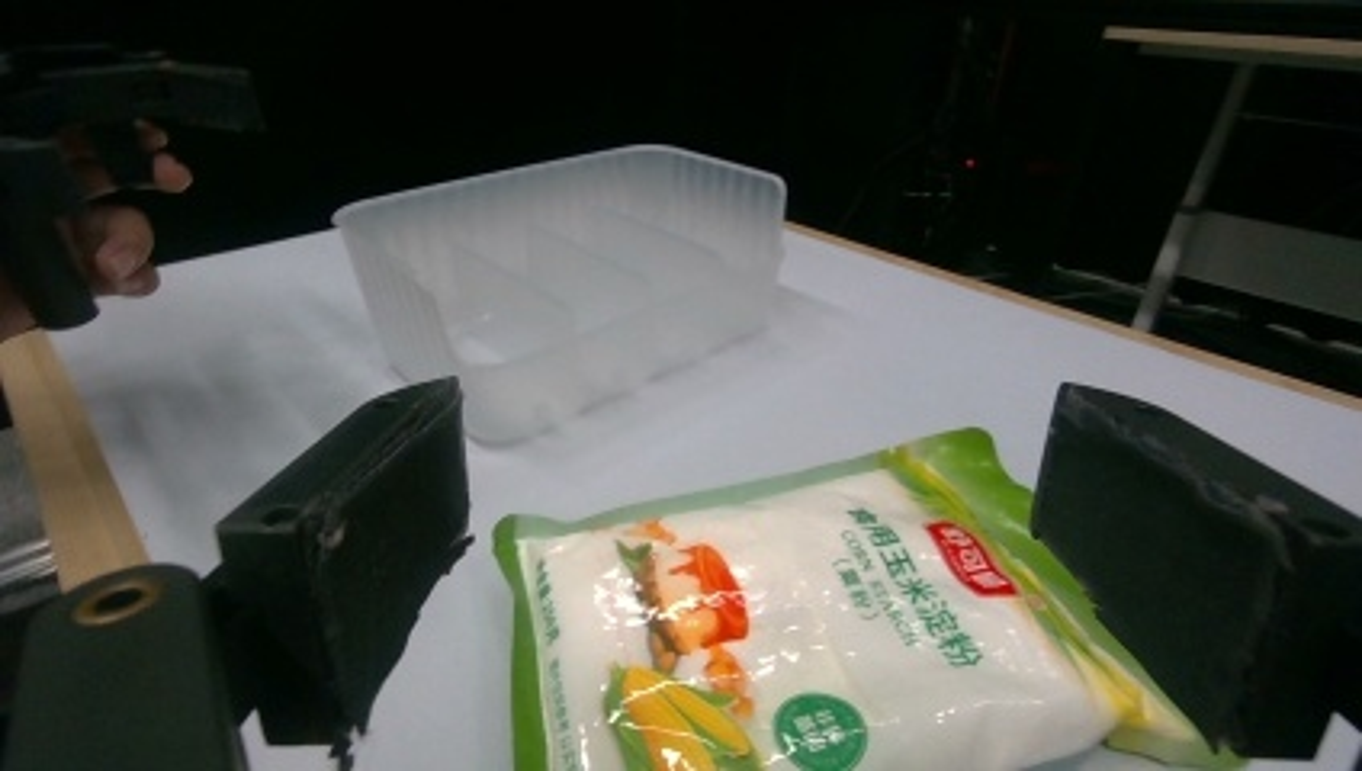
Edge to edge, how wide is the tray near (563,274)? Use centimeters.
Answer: 24.2
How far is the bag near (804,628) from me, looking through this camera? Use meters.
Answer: 0.224
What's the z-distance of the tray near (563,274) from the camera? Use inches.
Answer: 16.7
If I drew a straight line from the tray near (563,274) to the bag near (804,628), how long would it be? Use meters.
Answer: 0.271
